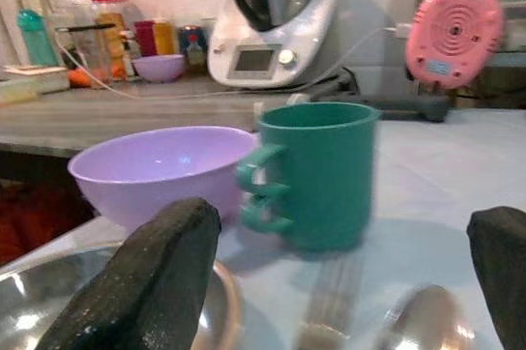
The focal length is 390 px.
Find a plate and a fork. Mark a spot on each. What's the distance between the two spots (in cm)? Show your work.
Plate: pixel (34, 290), depth ≈ 22.0 cm
Fork: pixel (324, 328), depth ≈ 20.2 cm
Gap in the image plane ≈ 16.3 cm
Depth gap = 22.0 − 20.2 = 1.8 cm
Total distance = √(gap in the image plane² + depth gap²) = √(16.3² + 1.8²) = 16.4 cm
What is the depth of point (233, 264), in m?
0.267
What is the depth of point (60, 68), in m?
1.046
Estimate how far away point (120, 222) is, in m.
0.286
